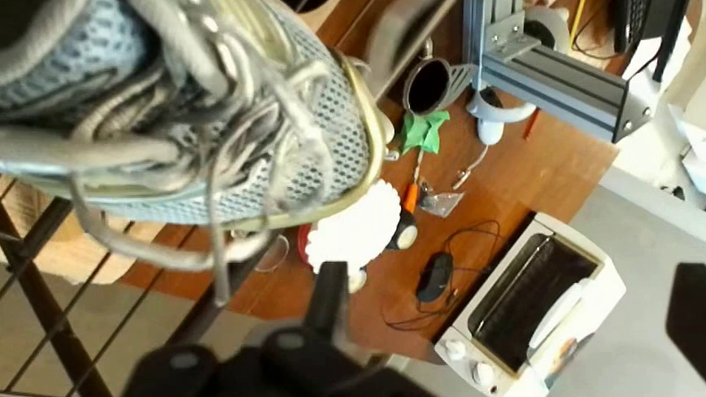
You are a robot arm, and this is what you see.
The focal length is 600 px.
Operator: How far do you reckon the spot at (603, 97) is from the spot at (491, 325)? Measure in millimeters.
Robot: 582 millimeters
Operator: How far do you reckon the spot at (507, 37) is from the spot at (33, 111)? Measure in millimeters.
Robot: 768 millimeters
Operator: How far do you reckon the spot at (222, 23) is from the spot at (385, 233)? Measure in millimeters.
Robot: 692 millimeters
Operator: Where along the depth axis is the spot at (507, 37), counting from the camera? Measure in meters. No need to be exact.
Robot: 0.81 meters
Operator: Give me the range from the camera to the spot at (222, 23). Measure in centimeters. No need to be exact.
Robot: 14 centimeters
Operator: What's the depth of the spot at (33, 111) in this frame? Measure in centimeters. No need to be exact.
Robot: 12 centimeters
